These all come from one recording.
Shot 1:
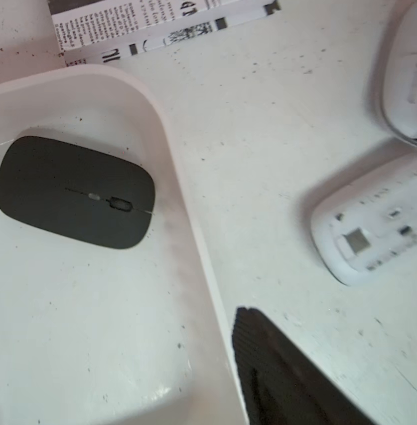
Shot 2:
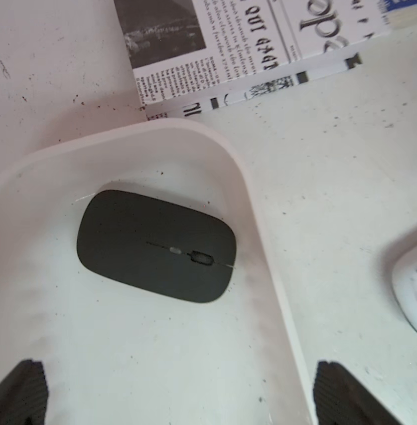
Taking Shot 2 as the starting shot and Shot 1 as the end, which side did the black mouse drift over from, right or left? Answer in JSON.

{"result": "right"}

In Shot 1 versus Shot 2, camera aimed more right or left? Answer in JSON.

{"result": "right"}

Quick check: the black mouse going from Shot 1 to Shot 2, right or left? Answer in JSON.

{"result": "right"}

